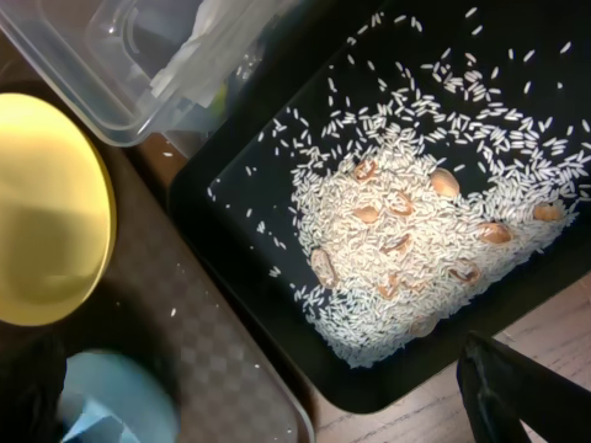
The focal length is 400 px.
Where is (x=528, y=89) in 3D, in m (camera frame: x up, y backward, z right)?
(0.073, -0.232, 0.128)

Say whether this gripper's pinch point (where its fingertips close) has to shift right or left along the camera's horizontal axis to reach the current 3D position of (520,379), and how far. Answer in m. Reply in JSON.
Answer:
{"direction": "right", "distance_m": 0.050}

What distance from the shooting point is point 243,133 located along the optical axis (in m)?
0.26

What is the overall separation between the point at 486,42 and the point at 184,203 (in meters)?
0.20

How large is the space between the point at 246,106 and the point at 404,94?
0.10m

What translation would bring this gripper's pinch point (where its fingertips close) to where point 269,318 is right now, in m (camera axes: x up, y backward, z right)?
(-0.027, -0.161, -0.008)

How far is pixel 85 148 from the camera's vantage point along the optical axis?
0.924 feet

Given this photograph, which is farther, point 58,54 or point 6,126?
point 6,126

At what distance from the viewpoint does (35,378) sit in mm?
82

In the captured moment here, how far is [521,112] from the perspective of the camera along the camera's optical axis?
234 millimetres

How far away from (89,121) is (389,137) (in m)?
0.17

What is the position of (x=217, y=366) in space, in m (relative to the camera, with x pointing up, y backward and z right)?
(-0.108, -0.293, -0.059)

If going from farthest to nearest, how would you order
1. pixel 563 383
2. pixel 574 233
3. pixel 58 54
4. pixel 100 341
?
pixel 100 341
pixel 574 233
pixel 58 54
pixel 563 383

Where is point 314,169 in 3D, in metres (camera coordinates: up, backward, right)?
(0.034, -0.262, 0.012)

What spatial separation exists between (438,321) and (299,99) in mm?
165

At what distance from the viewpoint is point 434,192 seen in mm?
248

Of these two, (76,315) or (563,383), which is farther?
(76,315)

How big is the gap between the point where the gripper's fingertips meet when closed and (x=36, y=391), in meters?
0.05

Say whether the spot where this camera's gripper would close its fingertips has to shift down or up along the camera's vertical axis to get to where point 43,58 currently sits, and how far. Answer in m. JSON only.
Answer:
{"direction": "up", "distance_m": 0.115}

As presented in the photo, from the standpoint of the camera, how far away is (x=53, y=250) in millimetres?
309

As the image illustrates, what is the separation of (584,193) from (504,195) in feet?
0.13

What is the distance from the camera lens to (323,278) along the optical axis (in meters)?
0.27

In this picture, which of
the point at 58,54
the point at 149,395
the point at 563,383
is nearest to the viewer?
the point at 563,383

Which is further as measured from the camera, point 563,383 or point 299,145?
point 299,145

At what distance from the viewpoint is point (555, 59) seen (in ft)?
0.75

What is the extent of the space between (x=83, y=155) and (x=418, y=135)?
238 mm

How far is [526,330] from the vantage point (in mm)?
250
